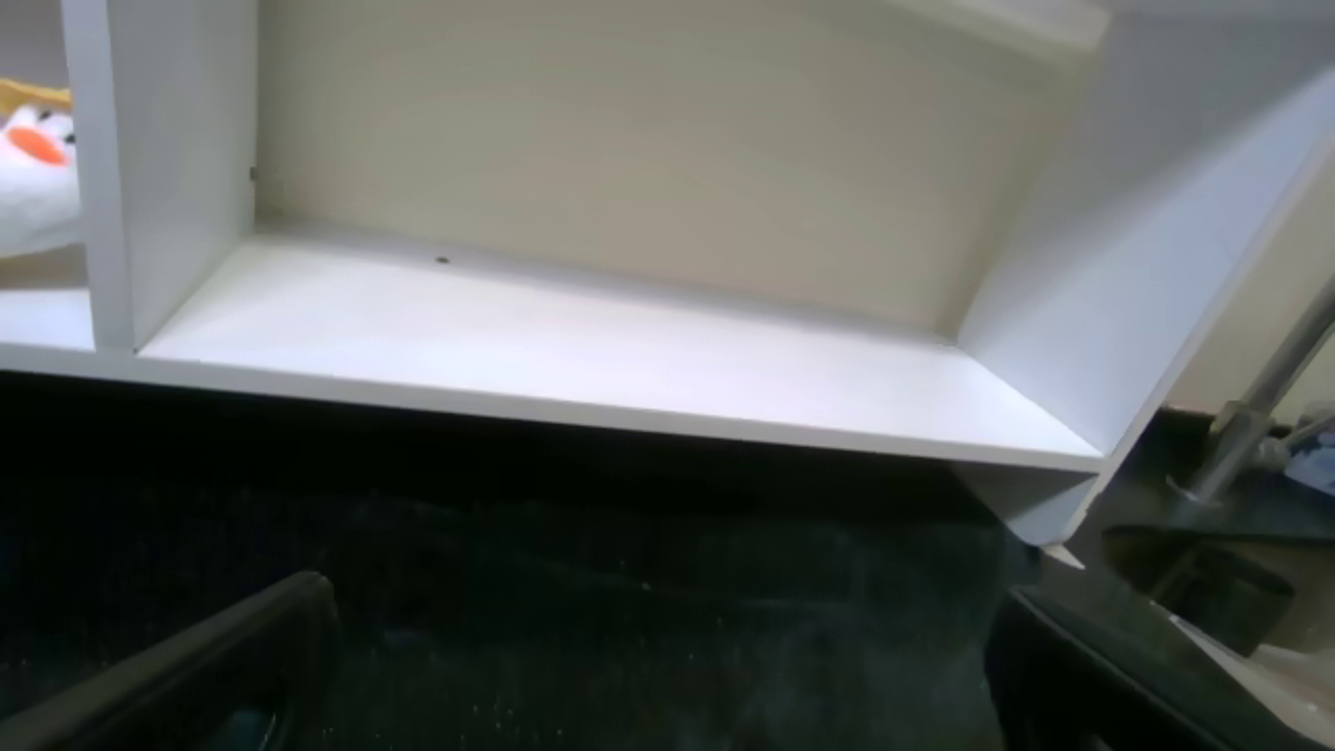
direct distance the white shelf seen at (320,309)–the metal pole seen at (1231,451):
71 cm.
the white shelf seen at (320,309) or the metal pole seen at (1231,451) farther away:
The metal pole.
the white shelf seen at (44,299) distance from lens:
27 cm.
